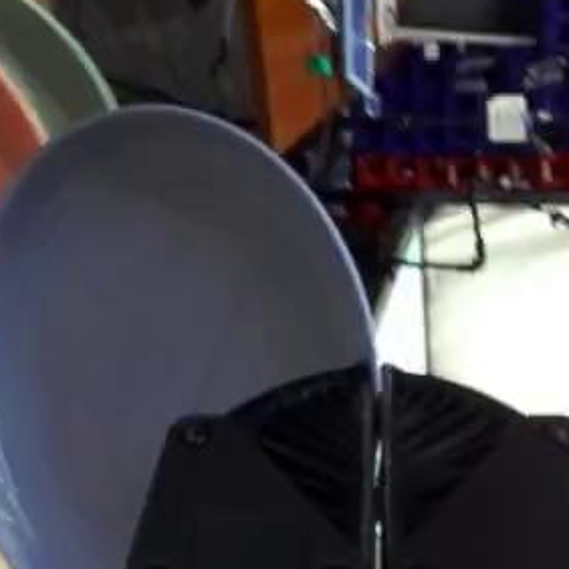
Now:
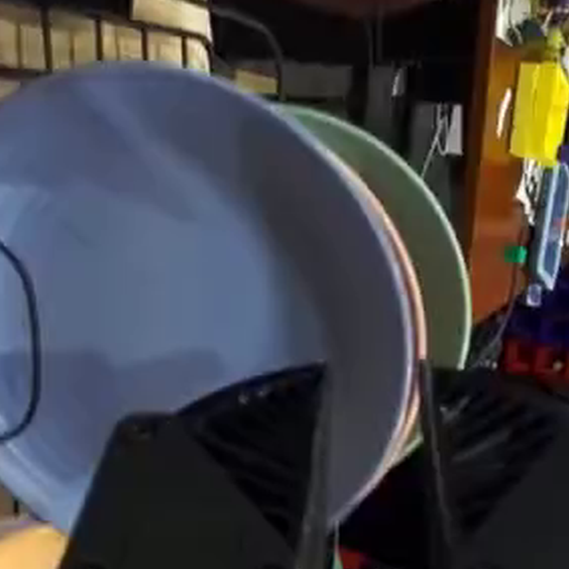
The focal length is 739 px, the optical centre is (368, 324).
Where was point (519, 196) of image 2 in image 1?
[311, 2]
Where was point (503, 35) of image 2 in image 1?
out of view
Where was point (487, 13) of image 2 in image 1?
out of view
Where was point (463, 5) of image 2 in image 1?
out of view
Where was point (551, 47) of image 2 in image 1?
out of view
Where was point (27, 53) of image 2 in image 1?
out of view
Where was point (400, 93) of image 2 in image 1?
out of view
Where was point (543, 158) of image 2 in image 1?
out of view
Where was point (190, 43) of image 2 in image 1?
out of view
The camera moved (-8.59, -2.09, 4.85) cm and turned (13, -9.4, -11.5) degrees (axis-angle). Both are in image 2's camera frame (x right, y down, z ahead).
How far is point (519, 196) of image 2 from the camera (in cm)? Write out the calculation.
Match in image 1: (311, 2)
Lens distortion: small
With the camera's turn undone = (311, 2) rotated by (-13, 9.4, 11.5) degrees = (477, 192)
Shift in x = 477 - 519 = -42 px
Pixels from centre = 477 - 368 = 109 px
Depth = (focal length * move right - pixels from centre * move ahead) / shift = (739 * (-8.59) - 109 * 4.85) / (-42) = (-6348.01 - 528.65) / (-42) = -6876.66 / (-42) = 163.7 cm
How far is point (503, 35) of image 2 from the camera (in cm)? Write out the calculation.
Match in image 1: out of view, so can't triangulate
Depth ≈ 129.4 cm
